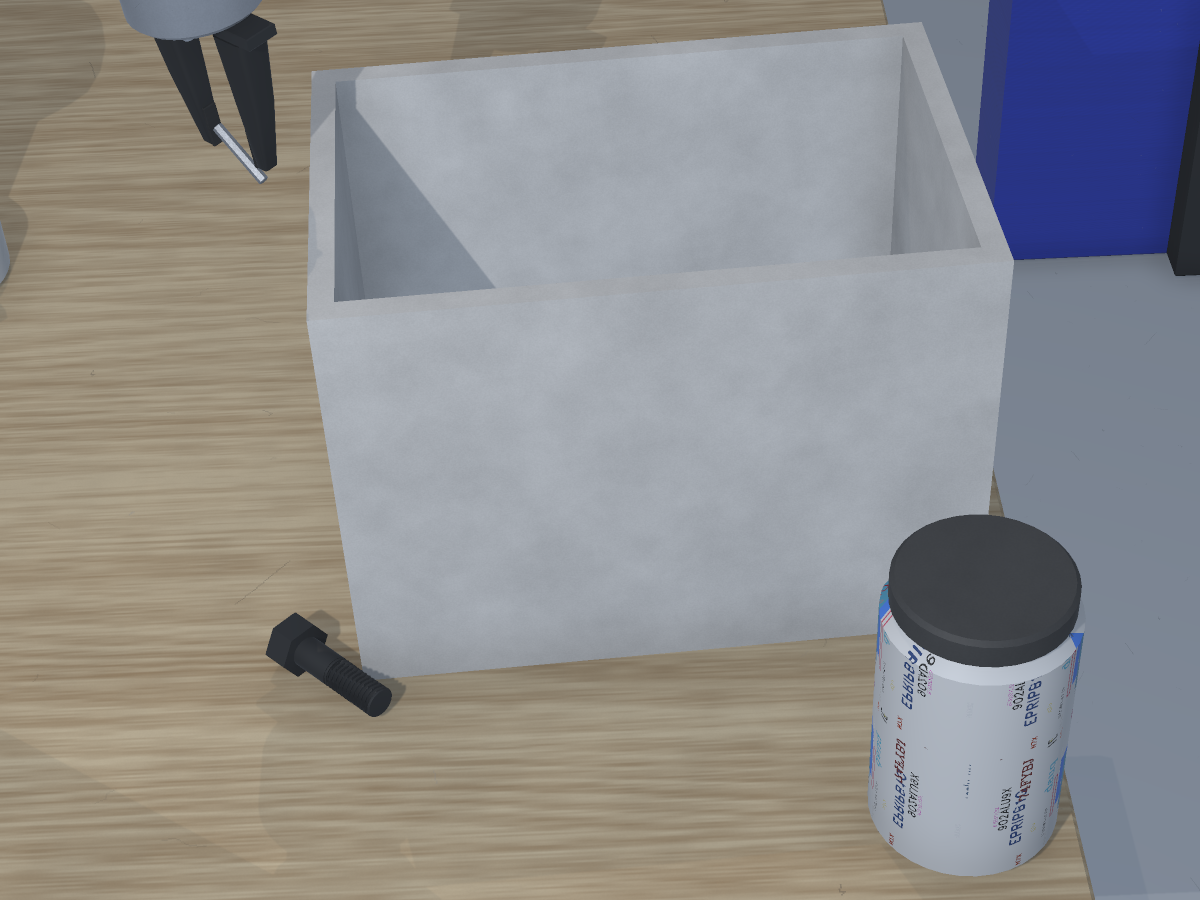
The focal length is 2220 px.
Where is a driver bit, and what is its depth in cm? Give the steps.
Location: (240, 153)
Edge pixels: (216, 125), (264, 181)
Span in the image = √((264 − 216)² + (181 − 125)²) = 74 px
Physical span ≈ 3.4 cm
Depth = focal length × physical span / span in the image = 2220 × 3.4 / 74 = 102.0 cm
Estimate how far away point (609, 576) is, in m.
1.042
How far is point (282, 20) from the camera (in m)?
1.553
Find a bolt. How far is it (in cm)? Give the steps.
Location: (325, 664)
Edge pixels: (273, 628), (387, 707)
Span in the image = √((387 − 273)² + (707 − 628)²) = 139 px
Physical span ≈ 7.0 cm
Depth = focal length × physical span / span in the image = 2220 × 7.0 / 139 = 111.8 cm
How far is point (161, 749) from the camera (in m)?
1.045
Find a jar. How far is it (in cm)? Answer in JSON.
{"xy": [974, 693], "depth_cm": 88.8}
